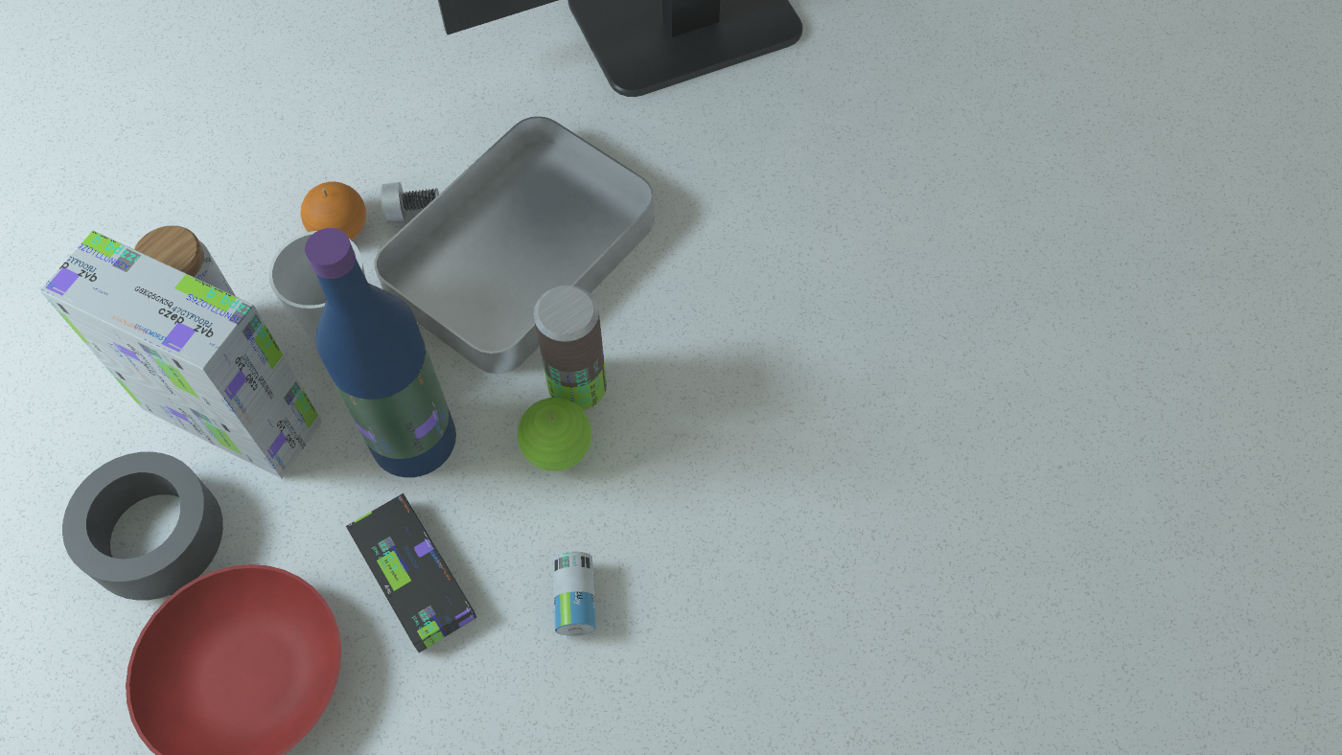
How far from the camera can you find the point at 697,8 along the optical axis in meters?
1.27

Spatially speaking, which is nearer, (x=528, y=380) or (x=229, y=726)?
(x=229, y=726)

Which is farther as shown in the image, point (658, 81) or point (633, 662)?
point (658, 81)

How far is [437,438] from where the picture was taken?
3.384ft

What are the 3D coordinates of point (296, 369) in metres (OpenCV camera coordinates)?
(-0.343, -0.007, 1.115)

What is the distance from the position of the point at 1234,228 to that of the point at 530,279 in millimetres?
683

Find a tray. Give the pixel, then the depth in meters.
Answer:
(515,240), 1.178 meters

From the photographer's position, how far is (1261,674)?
3.211 ft

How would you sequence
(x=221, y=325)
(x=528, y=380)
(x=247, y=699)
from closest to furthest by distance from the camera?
(x=221, y=325) < (x=247, y=699) < (x=528, y=380)

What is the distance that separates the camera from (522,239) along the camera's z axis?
1.18 meters

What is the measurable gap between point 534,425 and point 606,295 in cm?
18.1

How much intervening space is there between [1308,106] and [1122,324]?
0.35m

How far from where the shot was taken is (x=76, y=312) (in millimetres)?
924

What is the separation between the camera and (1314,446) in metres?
1.07

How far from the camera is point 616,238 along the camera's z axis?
117.8 cm

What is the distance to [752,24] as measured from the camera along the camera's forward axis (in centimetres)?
129.9

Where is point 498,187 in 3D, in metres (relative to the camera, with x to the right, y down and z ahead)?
(-0.171, -0.189, 1.208)

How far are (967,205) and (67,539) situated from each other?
33.99 inches

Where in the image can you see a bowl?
(234, 665)
